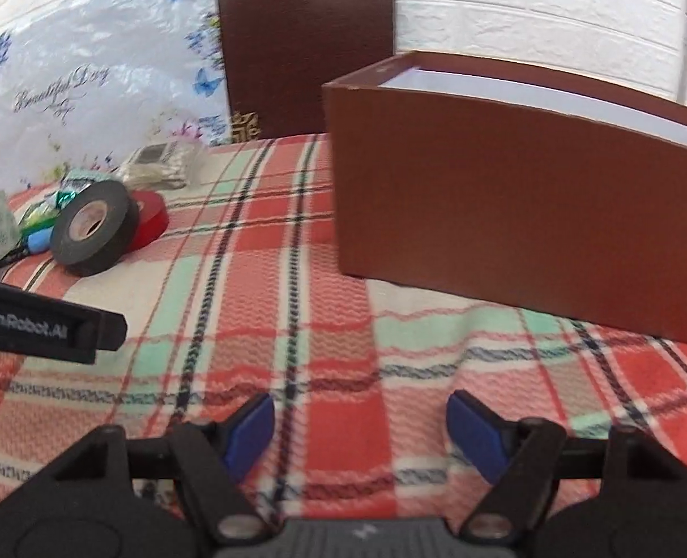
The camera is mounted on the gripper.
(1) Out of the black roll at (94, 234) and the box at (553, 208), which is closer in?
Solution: The box
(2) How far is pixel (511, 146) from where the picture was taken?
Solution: 15.4cm
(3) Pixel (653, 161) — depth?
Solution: 13.0cm
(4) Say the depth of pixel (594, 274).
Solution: 17.2cm
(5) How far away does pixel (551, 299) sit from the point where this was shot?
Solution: 19.1cm
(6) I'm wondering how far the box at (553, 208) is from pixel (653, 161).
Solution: 5.0cm
